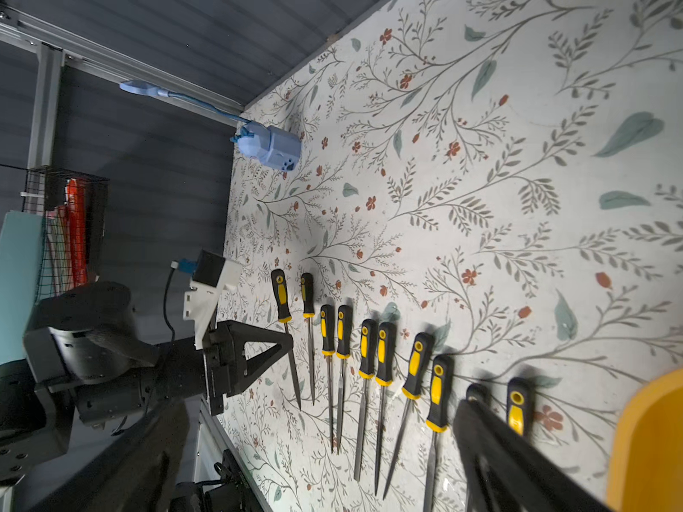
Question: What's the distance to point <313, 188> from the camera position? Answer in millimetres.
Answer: 459 mm

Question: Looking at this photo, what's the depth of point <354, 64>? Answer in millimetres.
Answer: 408 mm

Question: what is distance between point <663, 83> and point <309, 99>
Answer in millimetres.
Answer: 426 mm

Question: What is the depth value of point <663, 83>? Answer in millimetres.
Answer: 187 mm

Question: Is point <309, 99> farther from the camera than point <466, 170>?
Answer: yes

